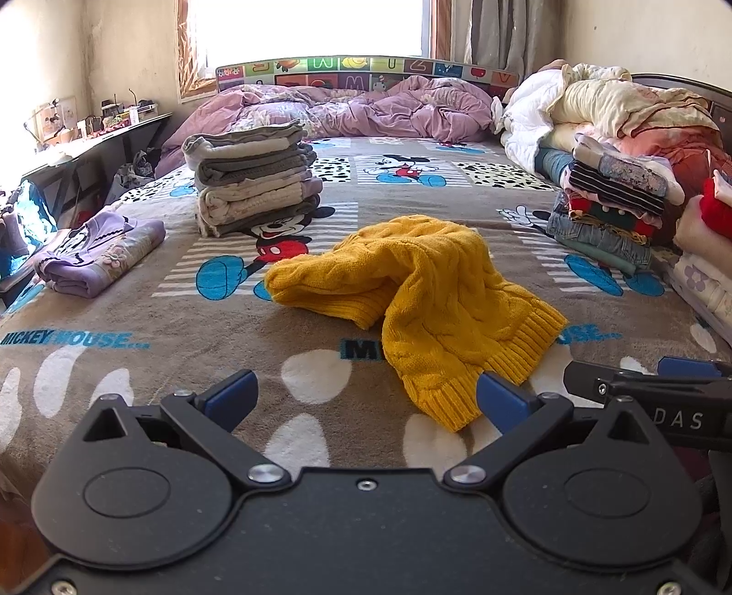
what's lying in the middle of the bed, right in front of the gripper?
a yellow knitted garment
From this vantage point, how far off is the point located at (101, 252)? I need it in inches.
approx. 18.1 in
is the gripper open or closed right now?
open
Measure how far the brown Mickey Mouse blanket located at (137, 330) and the point located at (101, 252) are from each other. I need it in inches.
approx. 9.1 in
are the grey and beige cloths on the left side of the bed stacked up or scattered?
neatly stacked
For this image, determine the depth of the point at (593, 166). I need it in inches.
approx. 18.5 in
Is the purple duvet located at (366, 105) at a shallower depth than the brown Mickey Mouse blanket located at (137, 330)? Answer yes or no.
no
